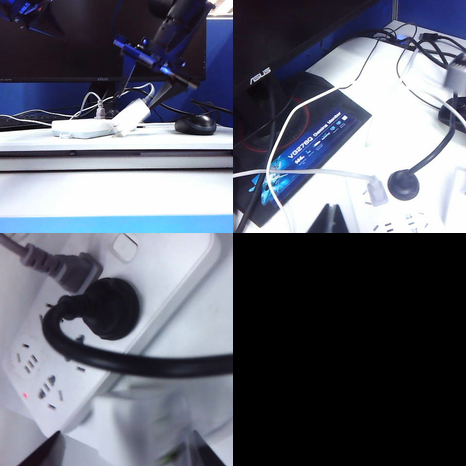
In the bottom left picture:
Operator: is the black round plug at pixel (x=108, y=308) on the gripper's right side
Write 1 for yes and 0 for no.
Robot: 0
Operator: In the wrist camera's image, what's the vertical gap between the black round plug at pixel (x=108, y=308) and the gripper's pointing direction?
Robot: up 35mm
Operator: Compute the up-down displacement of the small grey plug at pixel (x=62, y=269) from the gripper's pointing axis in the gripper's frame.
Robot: up 53mm
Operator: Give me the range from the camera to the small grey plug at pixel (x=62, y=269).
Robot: roughly 132mm
